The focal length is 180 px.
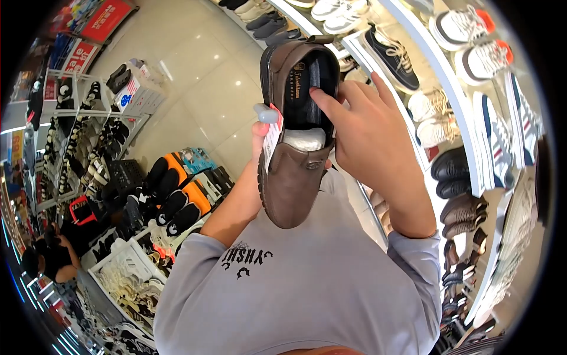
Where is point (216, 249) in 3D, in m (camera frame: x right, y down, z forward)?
(-0.103, 0.122, 0.299)

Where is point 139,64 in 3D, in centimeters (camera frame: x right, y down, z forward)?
(-130.1, -113.3, 110.9)

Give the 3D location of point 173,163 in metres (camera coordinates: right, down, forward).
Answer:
(-0.568, -0.103, 0.915)

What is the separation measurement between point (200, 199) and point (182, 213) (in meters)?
0.140

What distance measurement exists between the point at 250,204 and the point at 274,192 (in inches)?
4.14

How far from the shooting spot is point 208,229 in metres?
0.325

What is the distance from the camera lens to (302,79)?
0.198 m

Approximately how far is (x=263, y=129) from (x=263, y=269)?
0.577ft

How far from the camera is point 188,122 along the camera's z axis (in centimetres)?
148.7

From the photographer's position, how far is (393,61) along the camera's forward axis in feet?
1.327

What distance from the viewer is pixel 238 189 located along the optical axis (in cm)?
31.7

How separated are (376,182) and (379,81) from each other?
0.124 metres

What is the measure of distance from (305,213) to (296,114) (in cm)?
14.0

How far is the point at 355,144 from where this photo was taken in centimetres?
15.3

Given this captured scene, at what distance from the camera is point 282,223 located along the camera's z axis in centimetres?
26.4

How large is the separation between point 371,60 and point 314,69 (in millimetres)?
499

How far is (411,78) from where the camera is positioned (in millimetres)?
422

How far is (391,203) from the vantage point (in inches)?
6.25
